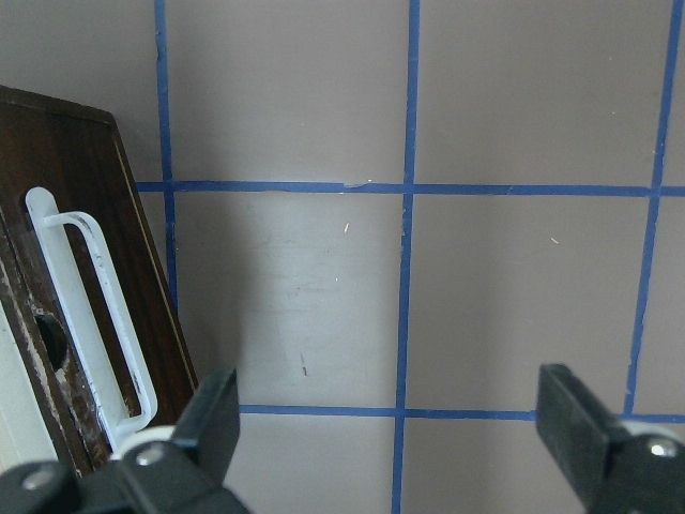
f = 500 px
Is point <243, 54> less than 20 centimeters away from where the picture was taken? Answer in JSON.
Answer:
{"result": false}
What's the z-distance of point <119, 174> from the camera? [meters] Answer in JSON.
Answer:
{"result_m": 0.460}
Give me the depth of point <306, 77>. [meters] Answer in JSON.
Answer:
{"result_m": 0.465}
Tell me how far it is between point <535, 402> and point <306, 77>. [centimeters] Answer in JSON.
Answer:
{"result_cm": 39.7}
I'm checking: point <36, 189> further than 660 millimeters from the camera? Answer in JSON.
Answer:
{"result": false}
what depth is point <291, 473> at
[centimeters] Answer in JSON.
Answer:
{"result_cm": 54.4}
